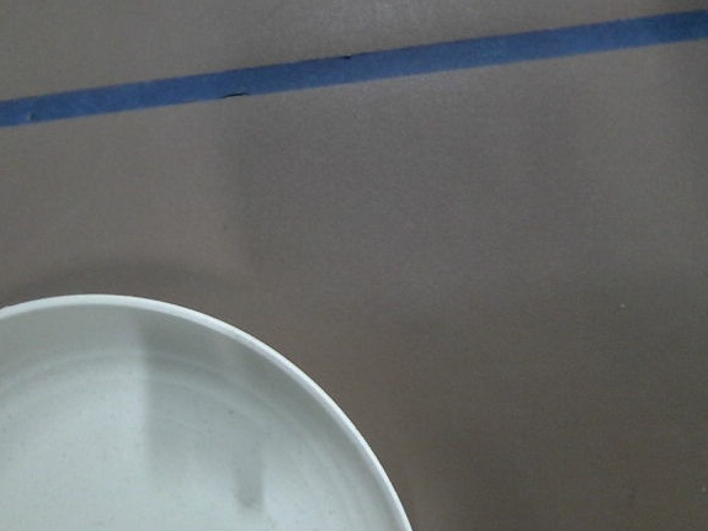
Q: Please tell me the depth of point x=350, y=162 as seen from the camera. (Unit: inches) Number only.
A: 7.8
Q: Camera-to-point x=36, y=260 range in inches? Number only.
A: 8.1
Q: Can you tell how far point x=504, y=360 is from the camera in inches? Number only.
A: 7.4
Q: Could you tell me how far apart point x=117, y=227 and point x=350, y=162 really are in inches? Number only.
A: 3.4
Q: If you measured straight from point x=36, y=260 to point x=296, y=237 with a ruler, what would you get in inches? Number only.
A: 3.7
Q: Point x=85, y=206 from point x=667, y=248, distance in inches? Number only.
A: 7.9
